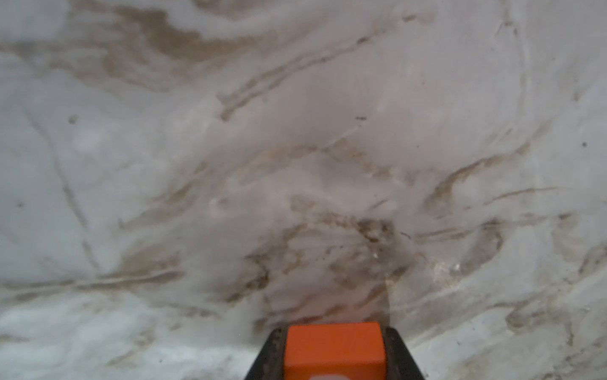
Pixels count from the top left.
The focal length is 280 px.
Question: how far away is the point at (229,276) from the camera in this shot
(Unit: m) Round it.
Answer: 0.09m

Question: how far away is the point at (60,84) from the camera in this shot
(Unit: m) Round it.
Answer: 0.08m

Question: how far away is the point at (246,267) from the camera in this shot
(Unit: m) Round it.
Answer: 0.09m

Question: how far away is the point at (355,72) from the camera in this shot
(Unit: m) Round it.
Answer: 0.07m

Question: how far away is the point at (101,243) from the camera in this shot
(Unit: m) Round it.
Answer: 0.09m

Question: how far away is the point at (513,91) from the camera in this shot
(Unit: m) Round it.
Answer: 0.07m

